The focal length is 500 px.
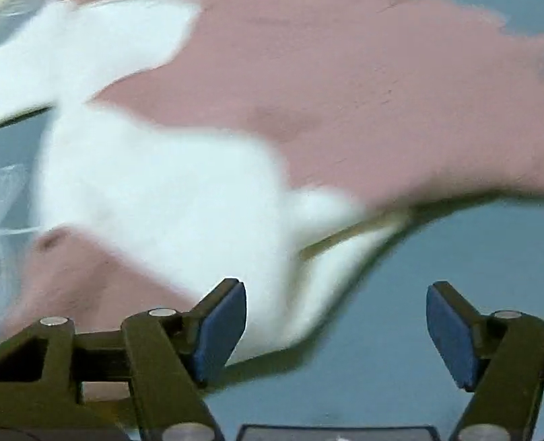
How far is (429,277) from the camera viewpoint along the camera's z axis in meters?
0.307

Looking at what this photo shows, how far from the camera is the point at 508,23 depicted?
0.412 meters

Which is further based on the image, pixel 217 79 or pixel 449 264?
pixel 217 79

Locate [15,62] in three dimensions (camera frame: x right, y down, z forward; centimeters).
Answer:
(-28.0, -16.0, 46.8)

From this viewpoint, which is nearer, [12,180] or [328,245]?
[328,245]

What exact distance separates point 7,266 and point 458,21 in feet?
1.456

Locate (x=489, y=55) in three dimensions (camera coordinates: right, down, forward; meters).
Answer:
(0.181, -0.138, 0.378)

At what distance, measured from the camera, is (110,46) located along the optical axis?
43.3 cm

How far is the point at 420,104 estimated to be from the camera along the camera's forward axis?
36.6cm

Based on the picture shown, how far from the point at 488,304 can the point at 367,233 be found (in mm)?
90

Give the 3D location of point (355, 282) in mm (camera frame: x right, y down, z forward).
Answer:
(52, 39, 313)

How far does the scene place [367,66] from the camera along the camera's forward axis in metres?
0.398

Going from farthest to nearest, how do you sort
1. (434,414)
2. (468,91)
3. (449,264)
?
(468,91)
(449,264)
(434,414)

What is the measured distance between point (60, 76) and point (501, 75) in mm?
388

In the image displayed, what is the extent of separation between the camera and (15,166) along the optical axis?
16.21 inches

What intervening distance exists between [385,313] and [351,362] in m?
0.038

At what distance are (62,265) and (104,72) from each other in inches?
8.65

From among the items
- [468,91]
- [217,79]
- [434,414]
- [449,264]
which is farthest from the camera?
[217,79]

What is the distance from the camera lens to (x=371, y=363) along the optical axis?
28.8 centimetres

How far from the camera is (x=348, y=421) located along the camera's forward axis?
272mm

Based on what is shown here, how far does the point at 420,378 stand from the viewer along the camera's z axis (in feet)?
0.912

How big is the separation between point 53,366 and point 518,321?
0.086m

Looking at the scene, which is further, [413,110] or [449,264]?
[413,110]
